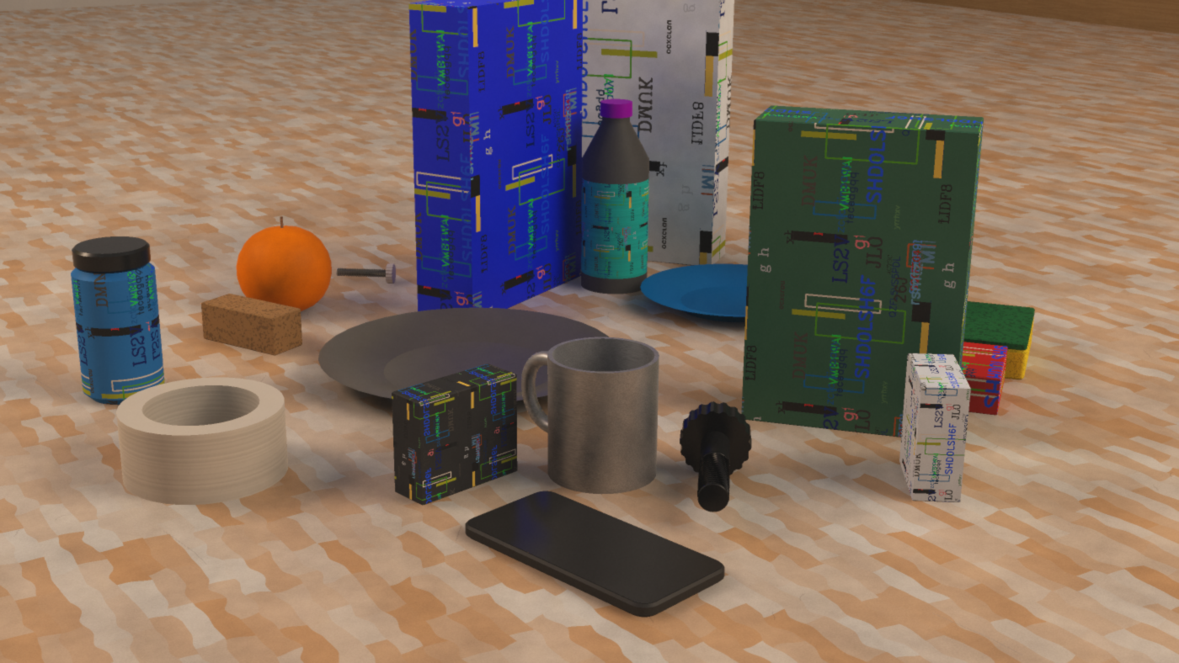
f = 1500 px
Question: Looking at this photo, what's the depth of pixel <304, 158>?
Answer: Looks like 6.6 ft.

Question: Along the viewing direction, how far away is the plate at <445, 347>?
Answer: The depth is 4.1 ft.

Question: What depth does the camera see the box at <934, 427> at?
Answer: That's 3.1 ft.

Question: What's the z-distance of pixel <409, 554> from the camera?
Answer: Estimated at 2.9 ft.

